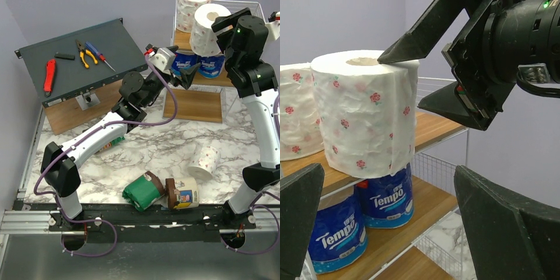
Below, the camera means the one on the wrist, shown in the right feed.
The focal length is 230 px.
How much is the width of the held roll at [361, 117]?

9.8 cm.

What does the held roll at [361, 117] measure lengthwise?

14.6 cm.

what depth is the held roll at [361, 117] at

21.1 cm.

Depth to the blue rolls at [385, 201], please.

36.6 cm.

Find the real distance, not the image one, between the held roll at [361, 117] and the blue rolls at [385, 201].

19.6 cm.

